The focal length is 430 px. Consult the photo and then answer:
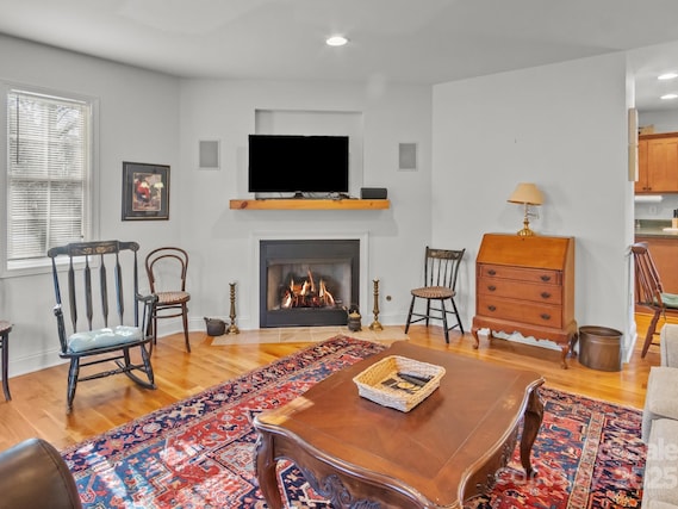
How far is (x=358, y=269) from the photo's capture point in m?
4.68

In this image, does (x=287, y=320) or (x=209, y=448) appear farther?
(x=287, y=320)

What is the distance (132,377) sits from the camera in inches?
122

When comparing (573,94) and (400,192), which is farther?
(400,192)

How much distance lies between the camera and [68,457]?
212 centimetres

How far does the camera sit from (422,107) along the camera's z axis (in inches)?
183

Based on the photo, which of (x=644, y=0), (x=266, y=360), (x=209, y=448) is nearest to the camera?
(x=209, y=448)

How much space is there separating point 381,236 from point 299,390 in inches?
85.6

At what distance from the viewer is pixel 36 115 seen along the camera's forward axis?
3.37 m

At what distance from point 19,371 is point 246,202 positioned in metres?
2.33

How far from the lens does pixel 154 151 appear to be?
413 cm

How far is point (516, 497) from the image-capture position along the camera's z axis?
191 cm

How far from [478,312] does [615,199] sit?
58.2 inches

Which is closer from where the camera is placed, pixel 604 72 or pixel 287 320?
pixel 604 72

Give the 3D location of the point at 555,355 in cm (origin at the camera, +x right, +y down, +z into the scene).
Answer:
(192, 90, 386)

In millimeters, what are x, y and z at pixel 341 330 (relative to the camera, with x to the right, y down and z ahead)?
(22, 795, 4468)

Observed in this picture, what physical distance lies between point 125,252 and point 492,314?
341 cm

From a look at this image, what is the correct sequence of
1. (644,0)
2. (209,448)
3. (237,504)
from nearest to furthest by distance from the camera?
1. (237,504)
2. (209,448)
3. (644,0)

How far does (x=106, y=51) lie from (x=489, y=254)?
371 cm

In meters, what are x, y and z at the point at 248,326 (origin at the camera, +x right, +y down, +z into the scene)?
(-0.96, 0.76, 4.51)

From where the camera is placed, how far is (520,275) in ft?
12.2

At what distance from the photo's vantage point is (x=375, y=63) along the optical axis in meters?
3.90

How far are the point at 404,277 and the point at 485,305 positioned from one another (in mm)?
1061
